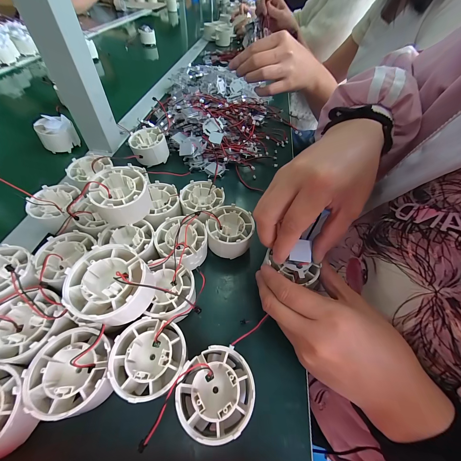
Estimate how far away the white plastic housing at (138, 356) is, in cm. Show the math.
Endpoints: (146, 316), (146, 401)
Real span ≈ 6.6 cm
Span in pixels = 401 - 316 = 85 px
Focal length ≈ 210 px
Distance = focal length * real span / span in pixels = 210 * 6.6 / 85 = 16.3 cm
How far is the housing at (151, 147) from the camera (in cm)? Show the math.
Endpoints: (129, 145), (168, 145)
Real span ≈ 6.0 cm
Span in pixels = 168 - 129 = 39 px
Distance = focal length * real span / span in pixels = 210 * 6.0 / 39 = 32.3 cm
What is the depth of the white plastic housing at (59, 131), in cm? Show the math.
Endpoints: (36, 134), (77, 134)
Real span ≈ 6.7 cm
Span in pixels = 77 - 36 = 41 px
Distance = focal length * real span / span in pixels = 210 * 6.7 / 41 = 34.3 cm
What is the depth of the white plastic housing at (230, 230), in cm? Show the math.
Endpoints: (231, 204), (231, 259)
Real span ≈ 6.1 cm
Span in pixels = 259 - 204 = 55 px
Distance = focal length * real span / span in pixels = 210 * 6.1 / 55 = 23.3 cm
